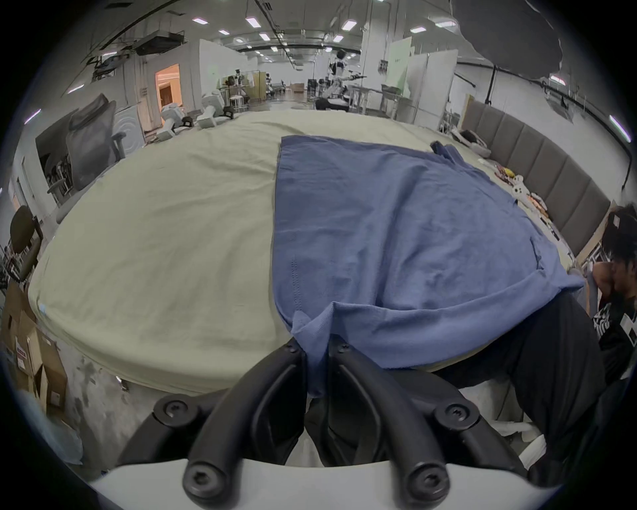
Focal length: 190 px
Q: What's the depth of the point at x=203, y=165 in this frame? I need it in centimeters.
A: Its depth is about 29.0 cm.
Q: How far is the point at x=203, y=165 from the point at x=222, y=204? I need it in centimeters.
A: 17.4 cm or so.
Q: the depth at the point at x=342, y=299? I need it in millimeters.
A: It's about 134 mm away.
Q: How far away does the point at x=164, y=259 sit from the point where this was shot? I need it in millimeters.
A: Close to 147 mm.
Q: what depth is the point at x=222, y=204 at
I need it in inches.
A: It's roughly 8.1 in from the lens.
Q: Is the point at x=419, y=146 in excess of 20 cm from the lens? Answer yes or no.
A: yes
